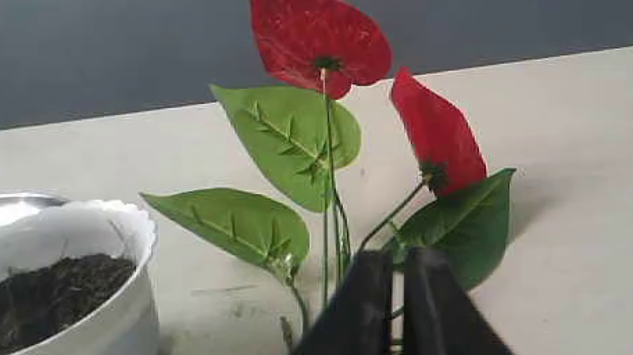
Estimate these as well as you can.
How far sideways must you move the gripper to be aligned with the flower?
Left 4.6 cm.
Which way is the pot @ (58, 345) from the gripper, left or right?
Left.
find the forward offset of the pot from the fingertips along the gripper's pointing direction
15.3 cm.
